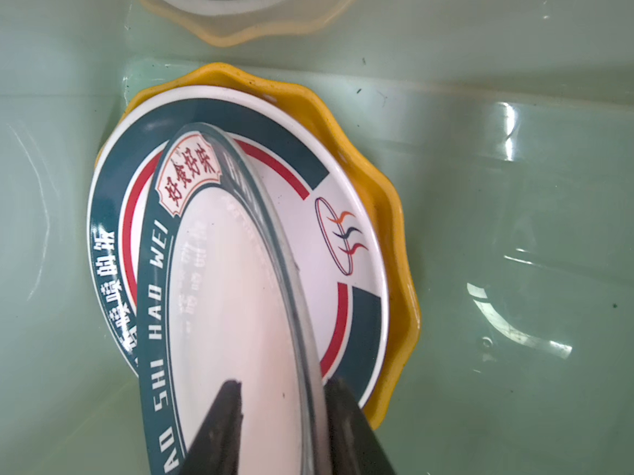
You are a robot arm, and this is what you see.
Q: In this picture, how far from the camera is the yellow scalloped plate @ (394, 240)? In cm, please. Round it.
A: roughly 15 cm
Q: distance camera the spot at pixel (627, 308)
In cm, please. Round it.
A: roughly 16 cm
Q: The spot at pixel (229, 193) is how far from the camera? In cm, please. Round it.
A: roughly 13 cm
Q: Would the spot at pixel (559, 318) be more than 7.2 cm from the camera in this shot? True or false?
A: true
